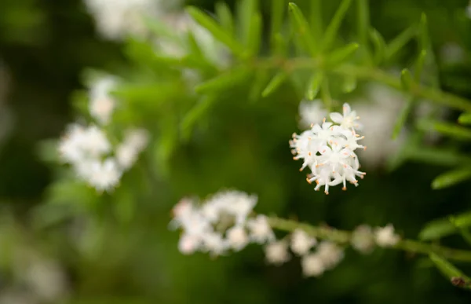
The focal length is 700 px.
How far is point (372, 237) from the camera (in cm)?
15.4
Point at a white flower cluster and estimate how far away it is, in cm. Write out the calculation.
Location: (98, 143)
Edges: (100, 191), (102, 78)
Size in pixels = √((102 − 100)² + (191 − 78)²) = 113 px
Physical size ≈ 2.9 cm
Depth = focal length × physical size ÷ size in pixels = 700 × 2.9 ÷ 113 = 18.0 cm
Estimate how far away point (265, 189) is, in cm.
20.7
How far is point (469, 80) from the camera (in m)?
0.17
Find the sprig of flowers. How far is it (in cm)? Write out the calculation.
Location: (250, 228)
Edges: (173, 218), (394, 245)
Size in pixels = √((394 − 173)² + (245 − 218)²) = 223 px
Physical size ≈ 5.1 cm
Depth = focal length × physical size ÷ size in pixels = 700 × 5.1 ÷ 223 = 16.0 cm
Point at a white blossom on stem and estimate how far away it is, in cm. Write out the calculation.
Location: (220, 223)
Edges: (170, 225), (267, 222)
Size in pixels = √((267 − 170)² + (225 − 222)²) = 97 px
Physical size ≈ 2.2 cm
Depth = focal length × physical size ÷ size in pixels = 700 × 2.2 ÷ 97 = 15.9 cm
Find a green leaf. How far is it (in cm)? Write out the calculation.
Location: (216, 30)
Edges: (188, 7), (242, 53)
Size in pixels = √((242 − 188)² + (53 − 7)²) = 71 px
Physical size ≈ 1.7 cm
Depth = focal length × physical size ÷ size in pixels = 700 × 1.7 ÷ 71 = 16.8 cm
